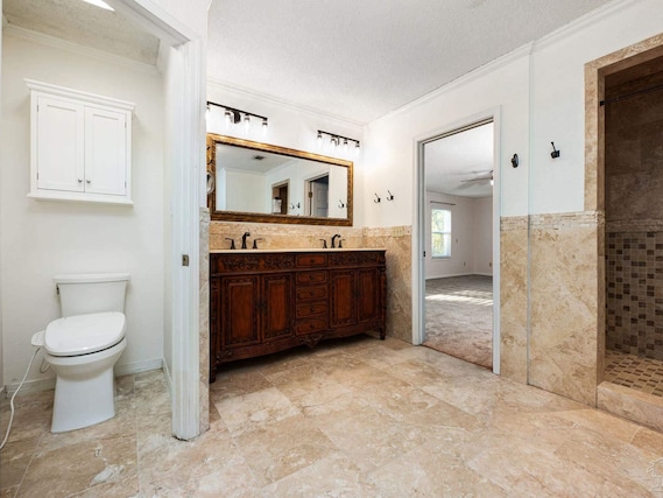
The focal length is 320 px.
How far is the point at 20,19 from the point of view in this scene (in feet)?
6.62

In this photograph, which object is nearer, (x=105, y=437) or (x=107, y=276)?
(x=105, y=437)

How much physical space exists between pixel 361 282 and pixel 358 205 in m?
1.03

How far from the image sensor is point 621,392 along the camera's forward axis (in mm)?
1831

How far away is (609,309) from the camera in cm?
270

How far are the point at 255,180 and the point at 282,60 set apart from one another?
1036 millimetres

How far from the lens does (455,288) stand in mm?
6783

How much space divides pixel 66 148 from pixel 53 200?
35cm

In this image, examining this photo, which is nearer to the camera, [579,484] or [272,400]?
[579,484]

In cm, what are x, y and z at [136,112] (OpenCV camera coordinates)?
(-148, -104, 247)

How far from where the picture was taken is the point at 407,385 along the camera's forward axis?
2210 mm

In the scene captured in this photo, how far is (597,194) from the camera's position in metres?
1.91

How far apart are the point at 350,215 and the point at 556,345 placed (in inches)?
87.7

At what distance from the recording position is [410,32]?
2.09 m

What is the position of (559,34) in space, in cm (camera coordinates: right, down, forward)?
(150, -141, 206)

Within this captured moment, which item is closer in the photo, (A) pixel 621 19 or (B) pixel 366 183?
(A) pixel 621 19

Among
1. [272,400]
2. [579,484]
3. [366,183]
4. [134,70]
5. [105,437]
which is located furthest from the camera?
[366,183]

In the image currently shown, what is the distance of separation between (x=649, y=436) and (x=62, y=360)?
3.03m

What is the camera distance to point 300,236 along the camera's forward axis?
10.7ft

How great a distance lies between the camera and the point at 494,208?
95.9 inches

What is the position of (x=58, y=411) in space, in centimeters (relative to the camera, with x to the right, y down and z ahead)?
(-144, 86, 173)

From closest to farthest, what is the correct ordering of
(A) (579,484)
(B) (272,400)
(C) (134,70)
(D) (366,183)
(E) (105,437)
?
1. (A) (579,484)
2. (E) (105,437)
3. (B) (272,400)
4. (C) (134,70)
5. (D) (366,183)

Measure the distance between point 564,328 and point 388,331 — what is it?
1664 mm
